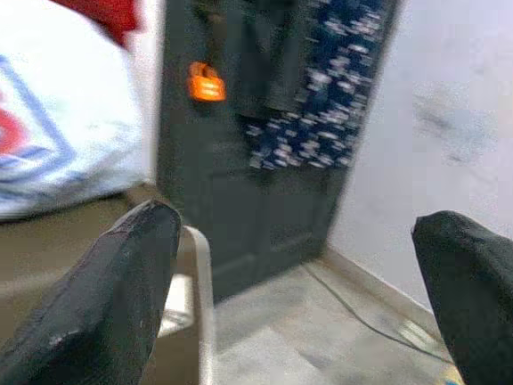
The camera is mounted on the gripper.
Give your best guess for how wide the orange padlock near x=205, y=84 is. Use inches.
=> 2.9 inches.
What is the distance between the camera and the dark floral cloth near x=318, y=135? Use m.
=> 1.058 meters.
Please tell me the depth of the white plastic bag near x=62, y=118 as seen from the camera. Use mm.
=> 332 millimeters.
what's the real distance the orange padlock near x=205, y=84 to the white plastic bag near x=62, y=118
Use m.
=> 0.494 meters.
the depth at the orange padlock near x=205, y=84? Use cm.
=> 78.6 centimeters.
